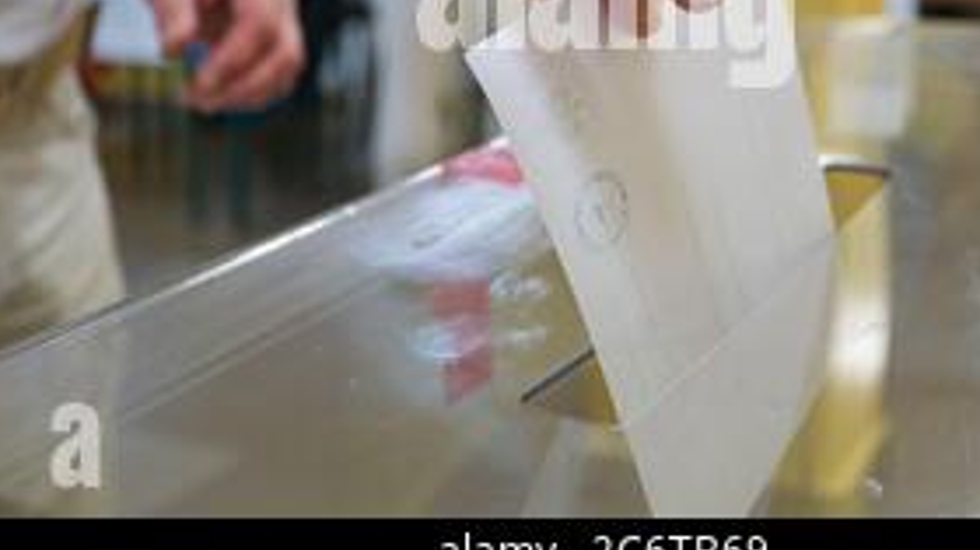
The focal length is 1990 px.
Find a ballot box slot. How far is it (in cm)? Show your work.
Pixel: (586, 373)
Opposite edges: (547, 411), (883, 166)
Apparent size = √((883 - 547)² + (411 - 166)²) = 416 px
Actual size ≈ 14.0 cm
Distance = focal length × actual size / apparent size = 1990 × 14.0 / 416 = 67.0 cm
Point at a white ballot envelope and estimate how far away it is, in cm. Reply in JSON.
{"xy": [687, 222], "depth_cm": 59.8}
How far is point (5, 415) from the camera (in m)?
0.62
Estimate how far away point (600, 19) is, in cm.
56.4
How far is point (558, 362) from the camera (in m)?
0.68
